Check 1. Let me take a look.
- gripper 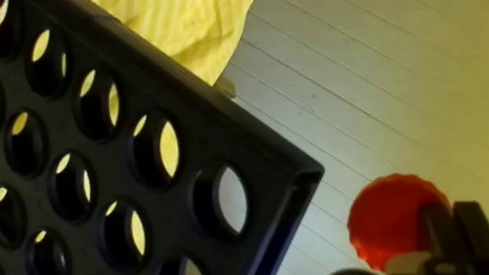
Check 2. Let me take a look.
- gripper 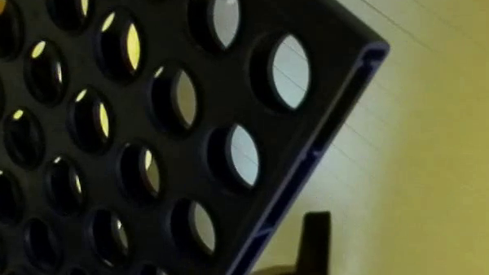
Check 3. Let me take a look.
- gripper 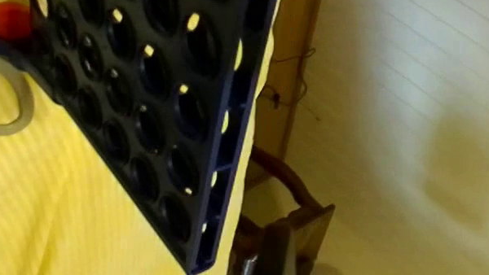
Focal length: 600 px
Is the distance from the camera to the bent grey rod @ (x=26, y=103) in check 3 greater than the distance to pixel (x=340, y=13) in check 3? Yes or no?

no

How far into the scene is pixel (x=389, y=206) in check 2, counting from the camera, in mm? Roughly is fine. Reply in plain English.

The z-distance from the camera to pixel (x=389, y=206) in check 2 is 1667 mm.

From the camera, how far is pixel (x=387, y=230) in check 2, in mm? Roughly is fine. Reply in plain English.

Judging by eye, pixel (x=387, y=230) in check 2 is 1689 mm from the camera.

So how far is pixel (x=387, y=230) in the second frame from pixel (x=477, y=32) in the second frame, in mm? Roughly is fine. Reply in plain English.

The actual distance between pixel (x=387, y=230) in the second frame and pixel (x=477, y=32) in the second frame is close to 622 mm.

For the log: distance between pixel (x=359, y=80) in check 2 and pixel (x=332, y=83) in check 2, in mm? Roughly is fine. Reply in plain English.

The straight-line distance between pixel (x=359, y=80) in check 2 and pixel (x=332, y=83) in check 2 is 9 mm.

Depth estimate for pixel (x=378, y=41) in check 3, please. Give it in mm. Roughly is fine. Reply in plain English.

The distance from the camera to pixel (x=378, y=41) in check 3 is 1896 mm.

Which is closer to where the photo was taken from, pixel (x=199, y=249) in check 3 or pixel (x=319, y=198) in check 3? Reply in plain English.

Of pixel (x=199, y=249) in check 3 and pixel (x=319, y=198) in check 3, the shallower in depth is pixel (x=199, y=249) in check 3.

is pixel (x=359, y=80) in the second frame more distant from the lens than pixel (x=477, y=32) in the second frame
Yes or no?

no

